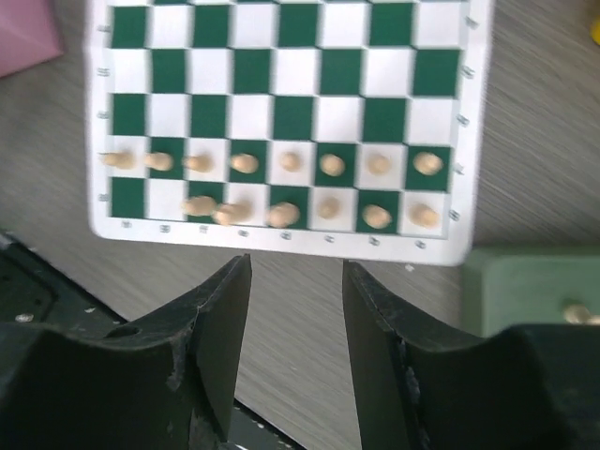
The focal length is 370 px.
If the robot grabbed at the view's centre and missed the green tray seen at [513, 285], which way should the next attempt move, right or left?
Right

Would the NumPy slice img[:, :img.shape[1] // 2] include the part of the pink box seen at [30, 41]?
Yes

